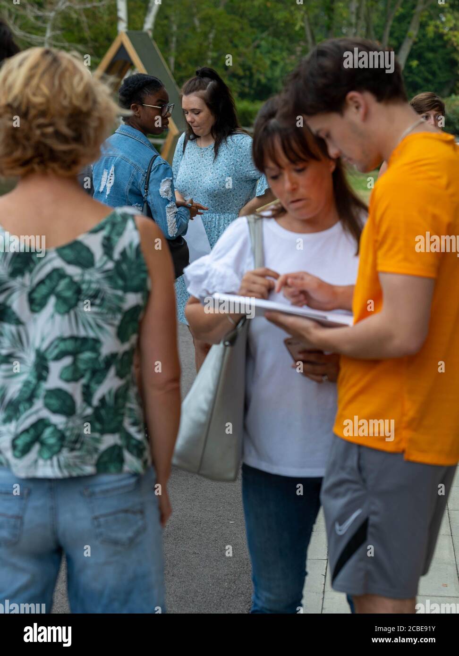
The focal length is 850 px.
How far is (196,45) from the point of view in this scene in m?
30.8

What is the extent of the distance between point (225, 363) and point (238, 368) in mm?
43

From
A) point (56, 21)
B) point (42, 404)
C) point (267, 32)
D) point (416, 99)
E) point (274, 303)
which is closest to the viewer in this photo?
point (42, 404)

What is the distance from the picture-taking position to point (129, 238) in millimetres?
1787

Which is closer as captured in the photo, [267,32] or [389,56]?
[389,56]

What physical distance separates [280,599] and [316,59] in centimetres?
147

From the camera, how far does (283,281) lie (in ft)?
7.07

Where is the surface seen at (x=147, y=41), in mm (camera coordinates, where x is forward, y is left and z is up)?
(14172, 1378, 4799)

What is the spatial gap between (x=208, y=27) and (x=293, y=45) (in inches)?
472

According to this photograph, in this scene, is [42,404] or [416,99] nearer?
[42,404]

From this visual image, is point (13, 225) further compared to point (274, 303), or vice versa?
point (274, 303)

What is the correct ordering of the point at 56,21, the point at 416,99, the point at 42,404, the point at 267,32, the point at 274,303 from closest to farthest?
the point at 42,404 → the point at 274,303 → the point at 416,99 → the point at 56,21 → the point at 267,32

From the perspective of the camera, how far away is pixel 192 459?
92.7 inches

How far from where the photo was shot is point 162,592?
1.91 m

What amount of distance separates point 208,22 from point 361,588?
3099 centimetres

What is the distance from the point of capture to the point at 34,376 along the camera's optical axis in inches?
68.9

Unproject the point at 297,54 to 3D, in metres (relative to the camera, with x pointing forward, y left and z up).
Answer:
(42.12, -3.37, 13.63)

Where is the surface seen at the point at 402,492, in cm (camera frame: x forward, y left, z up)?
(200, -41, -39)

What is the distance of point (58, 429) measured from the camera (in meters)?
1.75

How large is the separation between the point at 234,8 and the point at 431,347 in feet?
111

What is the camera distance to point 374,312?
1990 mm

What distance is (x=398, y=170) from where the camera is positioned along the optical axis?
1857 mm

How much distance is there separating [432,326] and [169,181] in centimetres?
284
